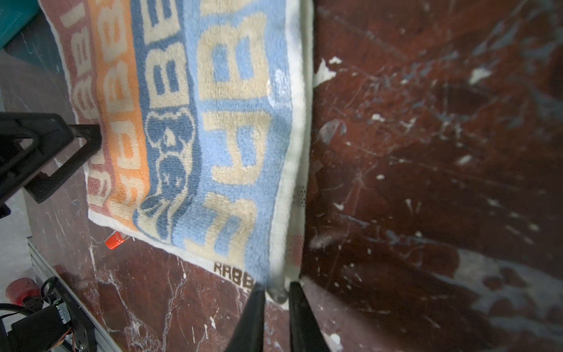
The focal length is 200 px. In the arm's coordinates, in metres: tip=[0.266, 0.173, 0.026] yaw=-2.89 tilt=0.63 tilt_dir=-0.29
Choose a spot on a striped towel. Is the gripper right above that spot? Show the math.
Striped towel: pixel (188, 76)
Going straight down, the gripper lands at: (272, 290)
Offset right in the picture: about -0.059 m
Offset up in the picture: about 0.100 m
Picture right, in the arm's axes = (cos(yaw), sin(yaw)) = (cos(-2.89), sin(-2.89)) = (-0.969, -0.249)
Picture up, in the arm's axes = (-sin(yaw), cos(yaw)) = (0.249, -0.969)
Move = offset right * picture right + offset up * picture up = -0.059 * (-0.969, -0.249) + 0.100 * (0.249, -0.969) = (0.082, -0.082) m
Goal = tip + move = (0.266, 0.173) + (0.082, -0.082) = (0.348, 0.091) m
Length of the move = sqrt(0.082^2 + (-0.082)^2) = 0.116 m
Lined up (within 0.02 m)? 0.116 >= 0.02, so no
